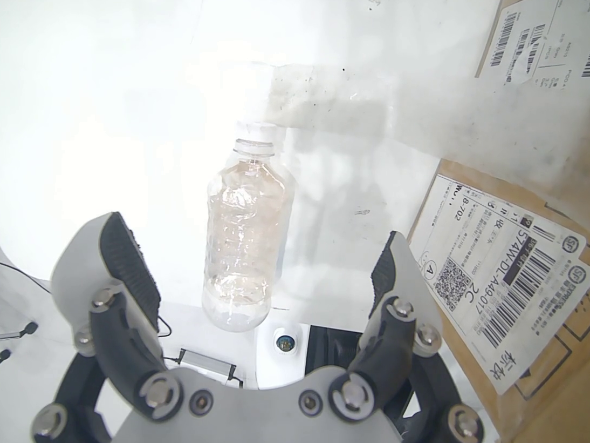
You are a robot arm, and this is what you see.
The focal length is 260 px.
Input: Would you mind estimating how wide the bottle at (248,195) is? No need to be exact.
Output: 6 cm.
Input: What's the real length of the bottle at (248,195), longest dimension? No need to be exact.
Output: 17 cm.
